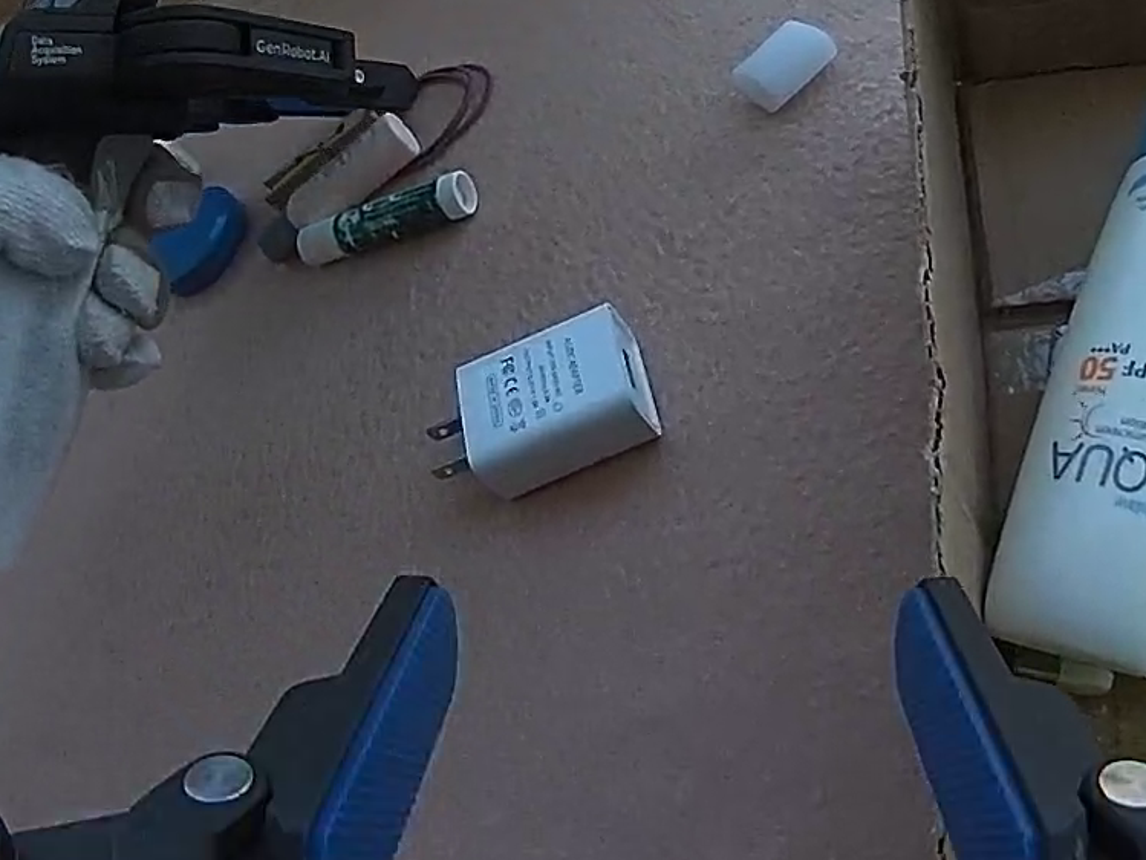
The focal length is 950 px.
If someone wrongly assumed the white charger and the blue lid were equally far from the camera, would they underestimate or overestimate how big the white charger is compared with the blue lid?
Overestimate
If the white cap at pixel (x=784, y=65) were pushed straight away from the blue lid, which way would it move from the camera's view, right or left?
Right
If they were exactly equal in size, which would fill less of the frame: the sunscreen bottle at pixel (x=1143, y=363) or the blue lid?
The blue lid
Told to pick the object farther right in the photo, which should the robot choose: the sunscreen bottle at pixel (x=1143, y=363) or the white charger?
The sunscreen bottle
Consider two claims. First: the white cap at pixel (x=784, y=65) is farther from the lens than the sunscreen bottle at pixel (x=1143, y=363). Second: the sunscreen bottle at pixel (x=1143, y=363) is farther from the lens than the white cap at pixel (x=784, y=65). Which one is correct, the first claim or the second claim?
The first claim
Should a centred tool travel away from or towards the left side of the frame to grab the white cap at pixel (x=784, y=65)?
Away from
